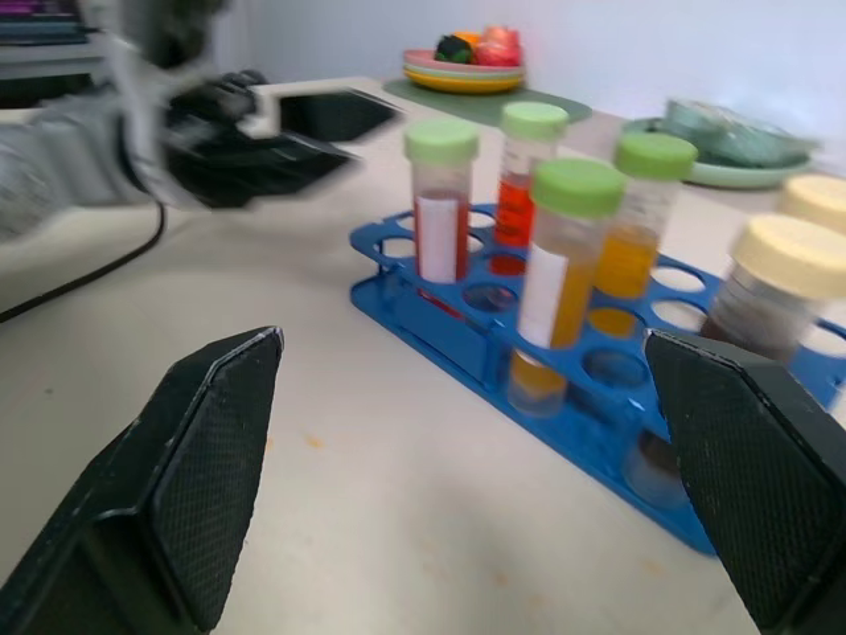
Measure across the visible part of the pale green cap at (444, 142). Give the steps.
True size ≈ 3.2 cm
Endpoints: (405, 142), (477, 142)
Size in pixels = 477 - 405 = 72 px
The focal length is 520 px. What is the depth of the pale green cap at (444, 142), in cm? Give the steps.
Distance from the camera = focal length * true size / size in pixels = 520 * 3.2 / 72 = 23.1 cm
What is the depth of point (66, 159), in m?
0.274
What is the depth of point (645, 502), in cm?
21.4
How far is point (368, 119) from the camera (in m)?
0.284
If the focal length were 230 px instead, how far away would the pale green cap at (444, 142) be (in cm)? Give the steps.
Distance from the camera = focal length * true size / size in pixels = 230 * 3.2 / 72 = 10.2 cm
